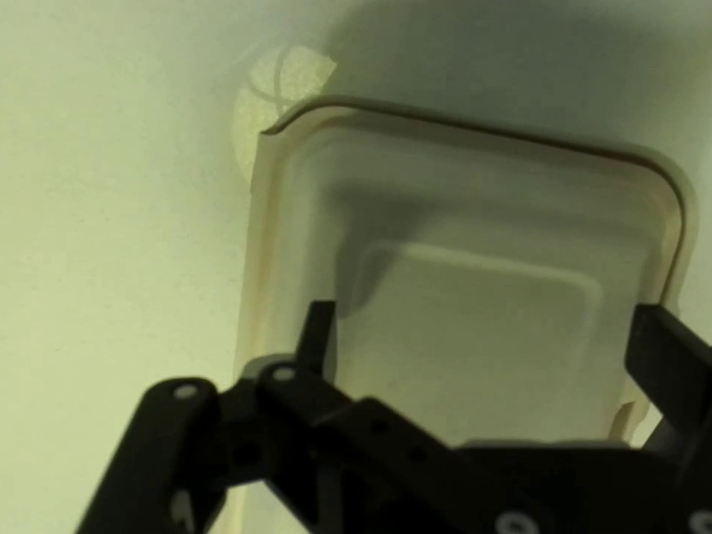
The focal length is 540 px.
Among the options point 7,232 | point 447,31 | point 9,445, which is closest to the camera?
point 447,31

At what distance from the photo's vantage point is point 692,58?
216 millimetres

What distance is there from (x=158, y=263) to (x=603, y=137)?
201 mm

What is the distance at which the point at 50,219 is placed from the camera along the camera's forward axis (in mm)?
242

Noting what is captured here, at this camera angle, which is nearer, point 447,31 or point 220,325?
point 447,31

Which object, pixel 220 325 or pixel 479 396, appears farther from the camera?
pixel 220 325

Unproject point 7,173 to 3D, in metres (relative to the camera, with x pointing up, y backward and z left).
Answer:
(0.040, -0.237, 0.147)

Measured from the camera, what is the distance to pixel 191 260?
0.808ft

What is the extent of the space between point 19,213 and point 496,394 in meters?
0.21

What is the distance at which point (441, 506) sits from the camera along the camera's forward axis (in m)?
0.07

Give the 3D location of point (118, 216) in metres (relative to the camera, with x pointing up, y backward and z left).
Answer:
(0.022, -0.241, 0.103)

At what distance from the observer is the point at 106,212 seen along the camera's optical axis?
0.790 feet

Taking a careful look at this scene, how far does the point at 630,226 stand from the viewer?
0.533 feet

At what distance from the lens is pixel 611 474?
88mm

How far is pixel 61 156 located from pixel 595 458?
0.760 ft

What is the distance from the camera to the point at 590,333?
0.17 metres

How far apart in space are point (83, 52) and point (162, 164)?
51 mm

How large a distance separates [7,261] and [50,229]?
0.03m

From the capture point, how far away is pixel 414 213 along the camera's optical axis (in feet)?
0.54

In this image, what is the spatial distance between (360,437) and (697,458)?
0.05 metres

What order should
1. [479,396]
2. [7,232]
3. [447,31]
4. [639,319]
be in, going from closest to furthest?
1. [639,319]
2. [479,396]
3. [447,31]
4. [7,232]

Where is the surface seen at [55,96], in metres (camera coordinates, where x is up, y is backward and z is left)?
(0.069, -0.227, 0.122)

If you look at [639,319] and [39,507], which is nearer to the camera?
[639,319]
